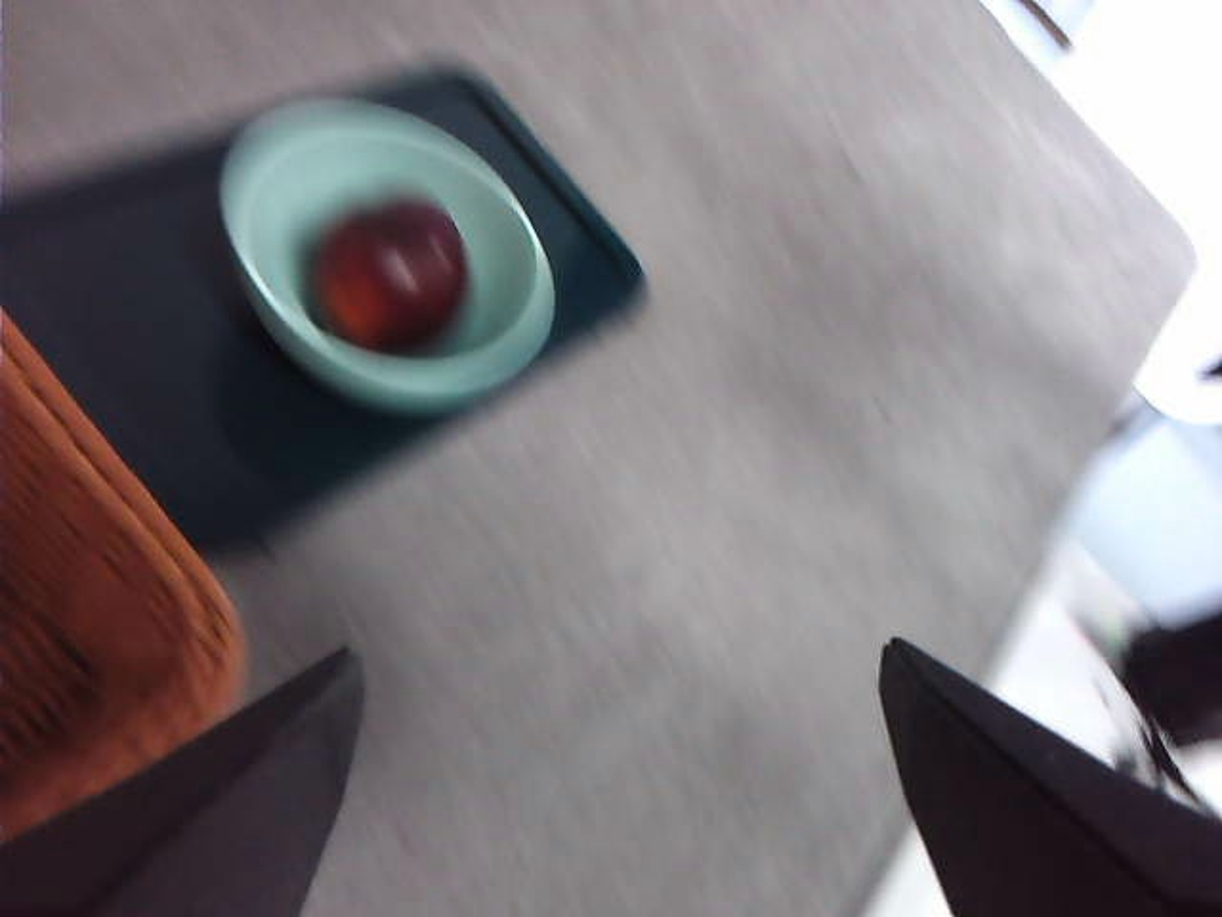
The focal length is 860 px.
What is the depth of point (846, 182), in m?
0.61
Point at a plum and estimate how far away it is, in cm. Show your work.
Location: (390, 277)
Endpoints: (315, 293), (467, 263)
Size in the image = sqrt((467 - 315)^2 + (293 - 263)^2) = 155 px
True size: about 6.2 cm
Distance from the camera = focal length * true size / size in the image = 860 * 6.2 / 155 = 34.4 cm
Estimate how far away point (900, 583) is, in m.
0.46
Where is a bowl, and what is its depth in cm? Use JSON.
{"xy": [289, 182], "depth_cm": 35.1}
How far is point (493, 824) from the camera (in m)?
0.32
